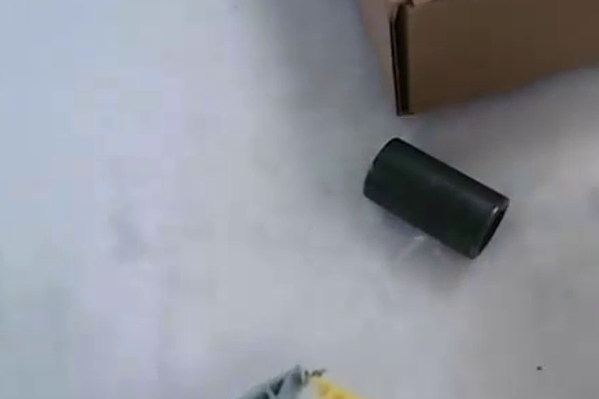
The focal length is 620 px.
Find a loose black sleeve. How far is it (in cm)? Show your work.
Pixel: (433, 198)
Opposite edges: (373, 162), (493, 231)
Size in the image = √((493 − 373)² + (231 − 162)²) = 138 px
Actual size ≈ 3.8 cm
Distance = focal length × actual size ÷ size in the image = 620 × 3.8 ÷ 138 = 17.1 cm
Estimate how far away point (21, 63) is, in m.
0.228
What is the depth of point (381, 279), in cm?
17.4
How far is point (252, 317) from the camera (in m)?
0.177
